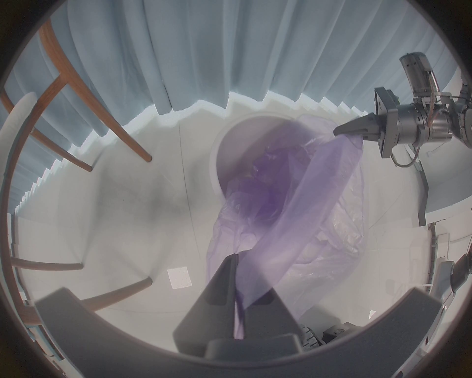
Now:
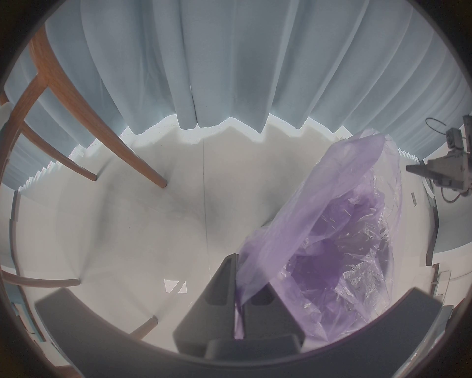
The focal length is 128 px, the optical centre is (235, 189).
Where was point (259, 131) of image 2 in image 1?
[224, 109]
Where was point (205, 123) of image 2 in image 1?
[179, 107]
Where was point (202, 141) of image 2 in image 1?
[178, 123]
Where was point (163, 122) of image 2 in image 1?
[144, 113]
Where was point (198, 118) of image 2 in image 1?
[172, 104]
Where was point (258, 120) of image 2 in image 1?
[221, 99]
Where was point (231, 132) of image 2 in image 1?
[202, 112]
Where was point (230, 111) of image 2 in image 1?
[198, 94]
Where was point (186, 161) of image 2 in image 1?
[165, 139]
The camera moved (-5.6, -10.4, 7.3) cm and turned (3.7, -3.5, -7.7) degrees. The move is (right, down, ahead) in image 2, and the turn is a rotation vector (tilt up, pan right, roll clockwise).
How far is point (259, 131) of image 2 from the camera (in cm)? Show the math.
Match in image 1: (224, 109)
Lens distortion: too large to triangulate
Depth by eye: about 43.0 cm
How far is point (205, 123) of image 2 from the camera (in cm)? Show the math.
Match in image 1: (179, 107)
Lens distortion: too large to triangulate
Depth by eye: about 40.7 cm
